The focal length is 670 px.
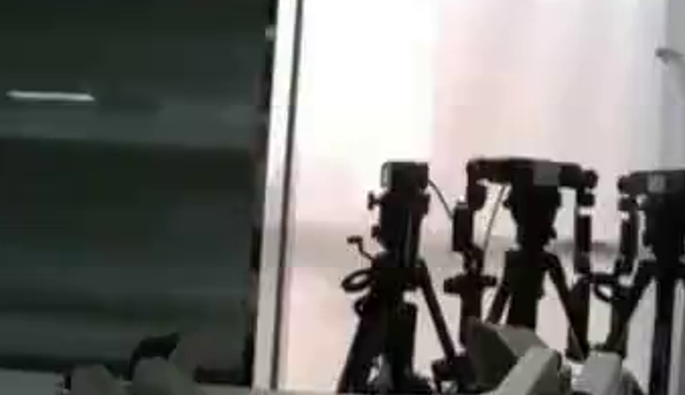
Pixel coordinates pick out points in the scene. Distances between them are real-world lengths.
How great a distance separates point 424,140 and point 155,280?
0.714 meters

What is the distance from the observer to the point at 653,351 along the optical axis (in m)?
1.278

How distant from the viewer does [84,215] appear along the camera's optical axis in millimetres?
1455

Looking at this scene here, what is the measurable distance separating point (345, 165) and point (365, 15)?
14.58 inches

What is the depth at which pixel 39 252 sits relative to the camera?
145.1 cm

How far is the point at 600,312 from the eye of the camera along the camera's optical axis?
1.434 metres

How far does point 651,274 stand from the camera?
1328 millimetres

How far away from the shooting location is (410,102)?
5.402 ft

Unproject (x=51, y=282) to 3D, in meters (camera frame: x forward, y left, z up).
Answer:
(1.446, 0.637, -0.186)

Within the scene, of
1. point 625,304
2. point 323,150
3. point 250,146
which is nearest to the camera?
point 250,146

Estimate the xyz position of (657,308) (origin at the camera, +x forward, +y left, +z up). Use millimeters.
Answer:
(1302, -604, -214)

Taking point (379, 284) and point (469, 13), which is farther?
point (469, 13)

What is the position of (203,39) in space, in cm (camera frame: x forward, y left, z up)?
(150.7, 31.4, 35.6)

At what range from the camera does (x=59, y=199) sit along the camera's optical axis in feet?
4.772

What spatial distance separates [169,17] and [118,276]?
59.1cm

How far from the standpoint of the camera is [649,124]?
1.709m

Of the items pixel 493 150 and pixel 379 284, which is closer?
pixel 379 284

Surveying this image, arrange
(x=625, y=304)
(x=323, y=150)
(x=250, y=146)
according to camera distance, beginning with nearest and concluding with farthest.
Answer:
(x=250, y=146) → (x=625, y=304) → (x=323, y=150)

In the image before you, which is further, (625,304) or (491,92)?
(491,92)

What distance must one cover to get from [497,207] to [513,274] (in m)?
0.138

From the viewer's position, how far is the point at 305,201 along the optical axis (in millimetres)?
1580

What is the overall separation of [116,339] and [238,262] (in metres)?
0.407

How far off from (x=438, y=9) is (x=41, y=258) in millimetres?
1098
